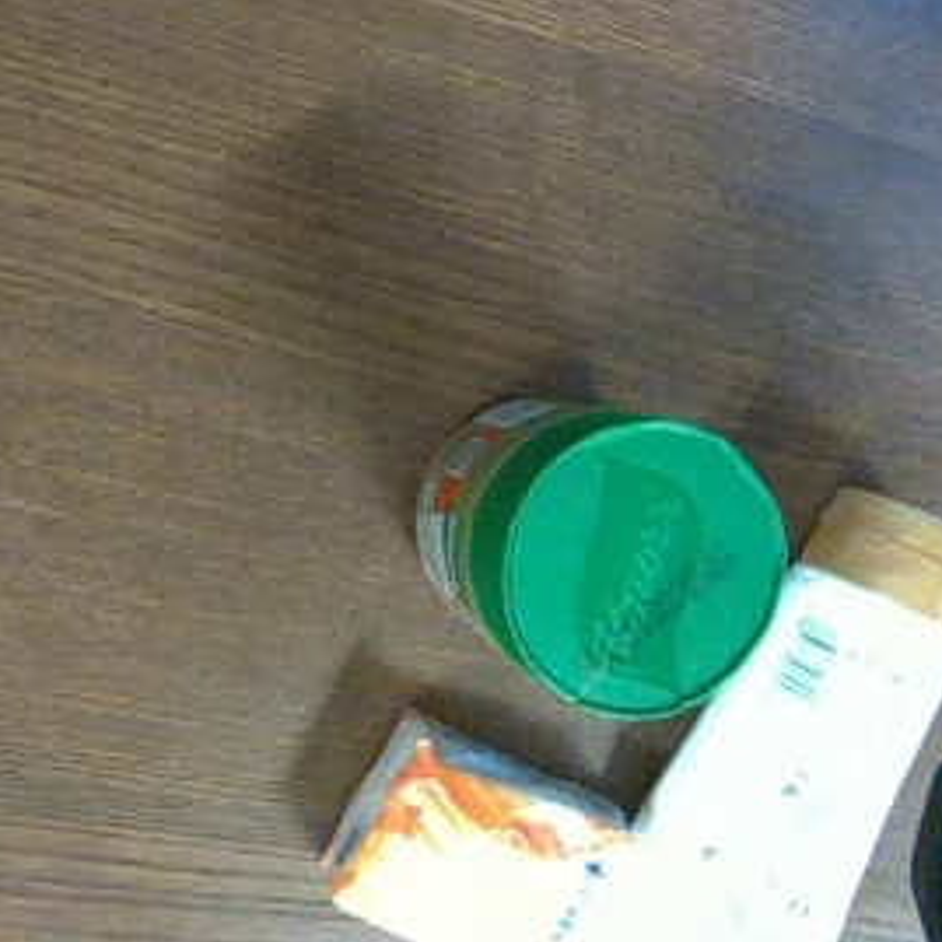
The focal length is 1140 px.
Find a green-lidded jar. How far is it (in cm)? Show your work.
Location: (597, 516)
Opposite edges: (515, 657), (690, 425)
Size in pixels = √((690 - 515)² + (657 - 425)²) = 291 px
Real size ≈ 6.2 cm
Depth = focal length × real size / size in pixels = 1140 × 6.2 / 291 = 24.3 cm
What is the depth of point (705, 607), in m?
0.249
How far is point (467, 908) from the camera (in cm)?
30.4
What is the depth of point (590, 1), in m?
0.320
